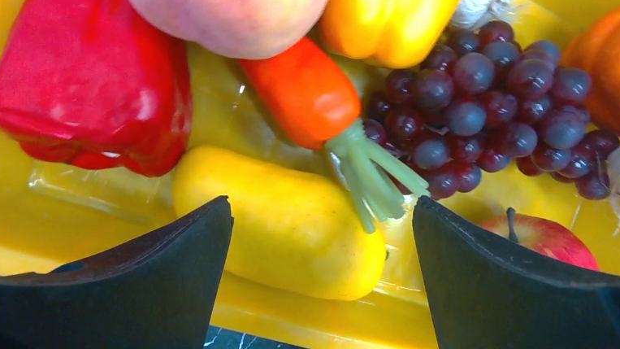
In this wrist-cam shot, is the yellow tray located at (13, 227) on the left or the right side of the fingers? left
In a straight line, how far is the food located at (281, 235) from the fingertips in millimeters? 30
